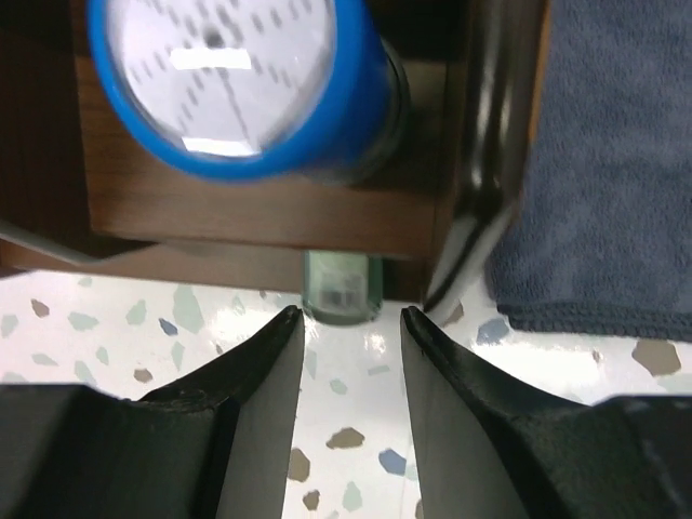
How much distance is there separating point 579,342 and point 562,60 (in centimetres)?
11.7

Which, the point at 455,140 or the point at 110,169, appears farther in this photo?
the point at 110,169

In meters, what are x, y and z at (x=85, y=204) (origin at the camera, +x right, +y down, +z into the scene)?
(-0.072, -0.016, 0.113)

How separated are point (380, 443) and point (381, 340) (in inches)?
2.12

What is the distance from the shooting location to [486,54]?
51 mm

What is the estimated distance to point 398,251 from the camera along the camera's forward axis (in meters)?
0.105

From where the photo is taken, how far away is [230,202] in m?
0.108

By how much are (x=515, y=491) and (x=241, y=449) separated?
43 millimetres

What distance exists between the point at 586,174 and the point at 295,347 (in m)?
0.129

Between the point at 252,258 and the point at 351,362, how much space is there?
0.257ft

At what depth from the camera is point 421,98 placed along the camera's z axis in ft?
0.312

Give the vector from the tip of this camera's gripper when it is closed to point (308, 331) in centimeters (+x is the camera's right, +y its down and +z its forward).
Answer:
(-2.1, 1.3, 5.5)

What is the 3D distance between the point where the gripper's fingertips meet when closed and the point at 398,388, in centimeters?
7.1

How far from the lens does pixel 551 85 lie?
161 mm

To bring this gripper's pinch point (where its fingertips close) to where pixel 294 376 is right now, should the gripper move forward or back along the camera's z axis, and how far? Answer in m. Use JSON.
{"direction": "back", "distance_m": 0.020}

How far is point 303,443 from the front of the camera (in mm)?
216

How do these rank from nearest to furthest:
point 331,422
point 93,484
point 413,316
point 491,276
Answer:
point 93,484 → point 413,316 → point 491,276 → point 331,422

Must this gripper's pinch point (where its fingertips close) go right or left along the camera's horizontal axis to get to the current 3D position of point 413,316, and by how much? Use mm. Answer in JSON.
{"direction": "right", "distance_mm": 20}

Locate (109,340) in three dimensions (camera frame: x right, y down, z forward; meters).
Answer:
(-0.128, 0.039, 0.221)

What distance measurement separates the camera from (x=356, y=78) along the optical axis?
4.0 centimetres

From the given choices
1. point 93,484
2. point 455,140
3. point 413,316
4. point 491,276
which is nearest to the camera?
point 93,484

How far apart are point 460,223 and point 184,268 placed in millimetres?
127

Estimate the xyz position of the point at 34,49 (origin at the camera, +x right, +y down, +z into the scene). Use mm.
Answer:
(-72, -49, 95)

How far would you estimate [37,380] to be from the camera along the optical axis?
0.760 feet

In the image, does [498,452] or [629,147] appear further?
[629,147]

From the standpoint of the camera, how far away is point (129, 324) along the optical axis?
0.218 metres

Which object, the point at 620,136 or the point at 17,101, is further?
the point at 620,136
